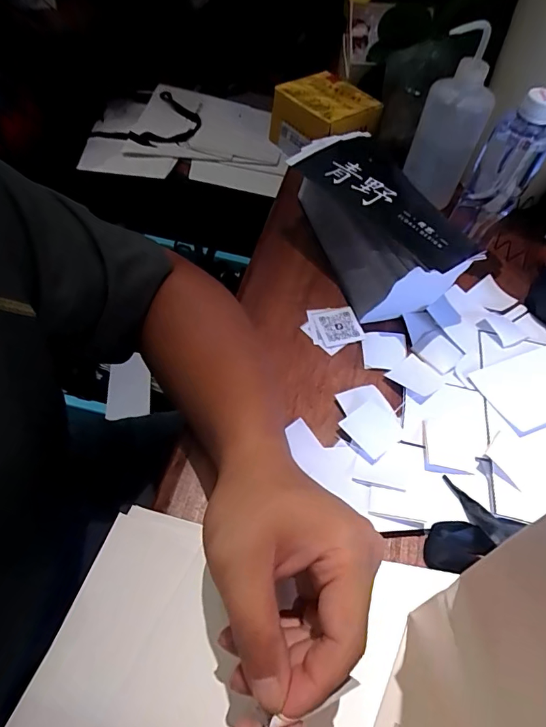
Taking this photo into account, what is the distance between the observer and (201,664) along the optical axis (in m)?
0.262

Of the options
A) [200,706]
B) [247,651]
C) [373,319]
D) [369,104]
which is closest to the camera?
[247,651]

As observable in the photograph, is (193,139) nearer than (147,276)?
No

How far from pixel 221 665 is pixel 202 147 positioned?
101.7 centimetres

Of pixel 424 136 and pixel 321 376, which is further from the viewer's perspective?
pixel 424 136

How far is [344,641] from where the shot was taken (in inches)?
7.78

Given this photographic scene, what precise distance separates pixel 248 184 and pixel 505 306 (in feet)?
2.125

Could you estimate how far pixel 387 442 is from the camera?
0.387 meters

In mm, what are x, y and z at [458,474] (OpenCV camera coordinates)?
(157, 94, 379)

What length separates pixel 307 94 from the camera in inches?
23.78

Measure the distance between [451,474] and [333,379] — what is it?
131mm

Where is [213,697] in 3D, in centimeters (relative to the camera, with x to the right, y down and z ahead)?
(-3.4, 18.9, 25.4)

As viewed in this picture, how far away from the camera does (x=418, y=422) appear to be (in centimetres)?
40.2

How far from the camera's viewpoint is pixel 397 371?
440mm

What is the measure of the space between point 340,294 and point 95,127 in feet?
3.035

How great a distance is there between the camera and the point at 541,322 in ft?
1.625

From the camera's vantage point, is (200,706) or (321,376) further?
(321,376)

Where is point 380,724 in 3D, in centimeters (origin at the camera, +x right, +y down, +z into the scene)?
(5.8, 19.5, 24.1)

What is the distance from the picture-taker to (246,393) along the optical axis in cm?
30.8

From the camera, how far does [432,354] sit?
17.81 inches

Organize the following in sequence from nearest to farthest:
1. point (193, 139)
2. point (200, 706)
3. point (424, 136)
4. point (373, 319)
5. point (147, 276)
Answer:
1. point (200, 706)
2. point (147, 276)
3. point (373, 319)
4. point (424, 136)
5. point (193, 139)

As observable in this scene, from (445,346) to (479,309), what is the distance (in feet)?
0.237

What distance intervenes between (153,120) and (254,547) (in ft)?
3.747
